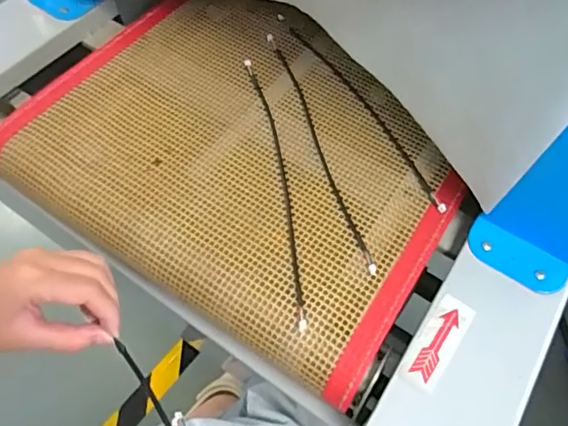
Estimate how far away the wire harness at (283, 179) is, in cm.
46.4
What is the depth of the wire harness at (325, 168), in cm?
49.0
